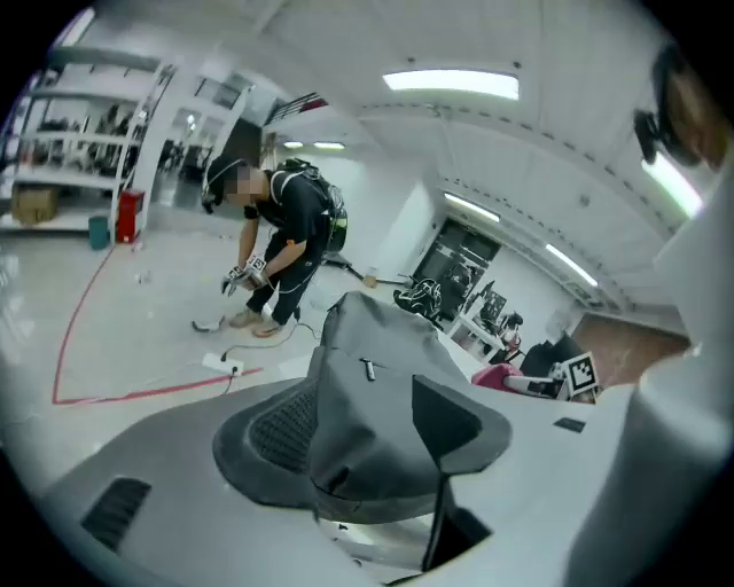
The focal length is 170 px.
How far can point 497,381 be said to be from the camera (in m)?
0.294

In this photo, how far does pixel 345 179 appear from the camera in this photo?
3945mm

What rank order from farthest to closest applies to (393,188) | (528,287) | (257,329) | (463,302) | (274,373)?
(528,287), (393,188), (463,302), (257,329), (274,373)

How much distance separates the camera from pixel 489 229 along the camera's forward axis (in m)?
4.071

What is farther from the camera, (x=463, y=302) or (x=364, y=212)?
(x=364, y=212)

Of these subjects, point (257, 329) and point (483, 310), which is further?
point (483, 310)

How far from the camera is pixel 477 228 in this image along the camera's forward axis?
4256 millimetres

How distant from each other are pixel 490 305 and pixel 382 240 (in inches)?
94.39

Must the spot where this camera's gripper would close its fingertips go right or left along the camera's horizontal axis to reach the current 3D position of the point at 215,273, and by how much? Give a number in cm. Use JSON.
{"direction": "left", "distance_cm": 154.2}

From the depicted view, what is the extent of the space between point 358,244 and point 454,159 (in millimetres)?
2571

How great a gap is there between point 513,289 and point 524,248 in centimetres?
118.1

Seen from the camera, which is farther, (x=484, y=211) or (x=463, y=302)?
(x=484, y=211)

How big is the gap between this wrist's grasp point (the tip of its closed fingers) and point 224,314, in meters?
1.486

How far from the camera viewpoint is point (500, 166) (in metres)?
1.920

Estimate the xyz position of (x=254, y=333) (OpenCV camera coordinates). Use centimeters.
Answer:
(-84.0, 29.2, 112.2)

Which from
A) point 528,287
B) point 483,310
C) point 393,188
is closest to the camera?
point 483,310

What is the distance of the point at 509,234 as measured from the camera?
133.43 inches

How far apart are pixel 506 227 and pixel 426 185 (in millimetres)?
2240

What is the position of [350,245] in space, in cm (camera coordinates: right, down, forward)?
(-41.6, -109.1, 387.2)

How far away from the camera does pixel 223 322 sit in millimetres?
1032

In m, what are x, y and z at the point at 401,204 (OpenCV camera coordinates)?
(0.673, -1.793, 3.233)

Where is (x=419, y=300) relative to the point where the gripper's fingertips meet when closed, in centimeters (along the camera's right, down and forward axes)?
(61.0, 3.9, 195.4)

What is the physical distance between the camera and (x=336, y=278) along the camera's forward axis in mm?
3082

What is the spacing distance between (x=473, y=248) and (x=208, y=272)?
596.7cm

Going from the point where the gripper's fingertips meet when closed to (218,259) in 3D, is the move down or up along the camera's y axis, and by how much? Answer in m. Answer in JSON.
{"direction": "up", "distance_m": 0.440}

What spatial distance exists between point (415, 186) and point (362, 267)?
6.626 ft

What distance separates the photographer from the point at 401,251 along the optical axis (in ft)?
13.955
